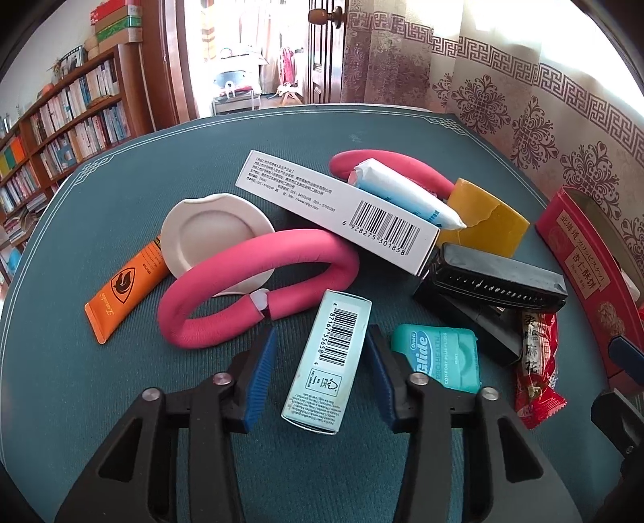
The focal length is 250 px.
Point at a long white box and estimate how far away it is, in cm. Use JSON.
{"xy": [342, 205], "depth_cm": 11.0}
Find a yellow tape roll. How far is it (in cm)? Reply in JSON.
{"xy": [487, 219], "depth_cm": 11.4}
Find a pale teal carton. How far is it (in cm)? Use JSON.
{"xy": [328, 362], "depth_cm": 9.7}
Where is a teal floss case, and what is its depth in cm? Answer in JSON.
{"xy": [438, 356], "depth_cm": 10.6}
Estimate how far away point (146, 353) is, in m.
0.11
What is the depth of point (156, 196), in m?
0.20
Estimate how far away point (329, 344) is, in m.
0.10
